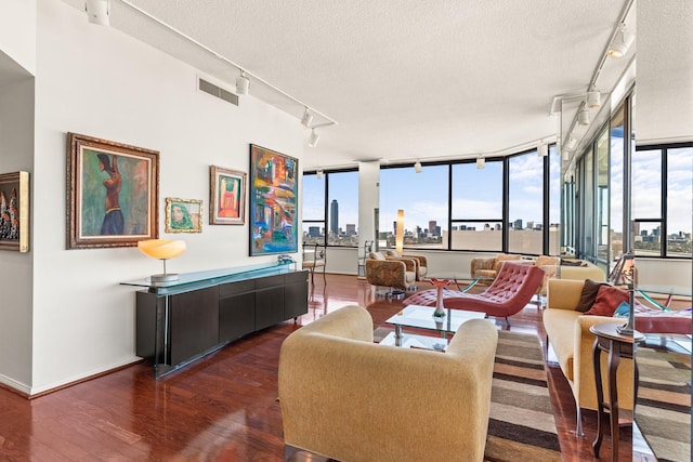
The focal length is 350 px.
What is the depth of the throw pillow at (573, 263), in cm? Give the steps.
Opposite edges: (560, 262), (587, 264)
True size ~ 34.7 cm
Apparent size = sqrt((587 - 560)**2 + (264 - 262)**2) = 27 px
Depth = focal length * true size / apparent size = 350 * 34.7 / 27 = 449.8 cm
